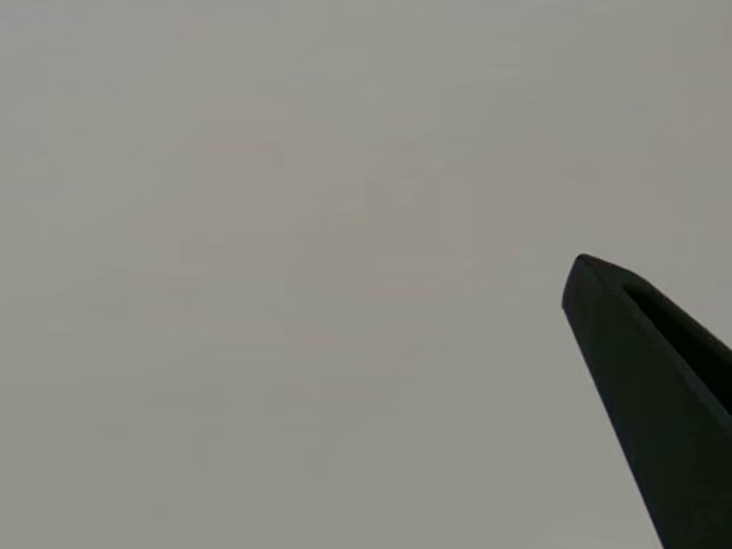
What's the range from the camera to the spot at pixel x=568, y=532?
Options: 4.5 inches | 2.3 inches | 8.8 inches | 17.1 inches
8.8 inches
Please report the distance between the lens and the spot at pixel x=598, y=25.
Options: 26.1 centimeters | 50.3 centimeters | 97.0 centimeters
50.3 centimeters
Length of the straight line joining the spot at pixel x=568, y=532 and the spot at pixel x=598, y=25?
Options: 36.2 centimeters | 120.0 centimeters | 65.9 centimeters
36.2 centimeters
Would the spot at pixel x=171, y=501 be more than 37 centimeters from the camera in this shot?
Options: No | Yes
No
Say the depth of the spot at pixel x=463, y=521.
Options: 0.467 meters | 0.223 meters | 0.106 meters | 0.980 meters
0.223 meters
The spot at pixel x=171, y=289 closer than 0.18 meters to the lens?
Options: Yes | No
No
